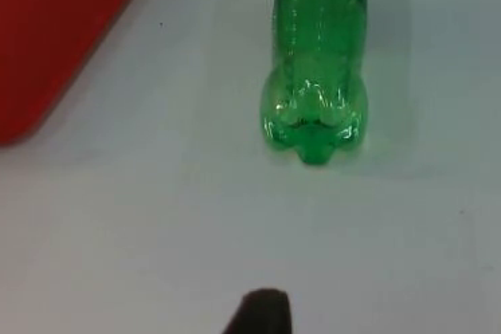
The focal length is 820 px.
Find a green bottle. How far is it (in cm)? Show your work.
Position in the image: (316, 98)
Opposite edges: (272, 19), (365, 19)
Apparent span = 365 - 272 = 93 px
True span ≈ 5.6 cm
Depth = focal length * true span / apparent span = 820 * 5.6 / 93 = 49.4 cm
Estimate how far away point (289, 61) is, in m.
0.47
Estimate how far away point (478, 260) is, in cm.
44.0
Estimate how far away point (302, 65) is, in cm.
46.0
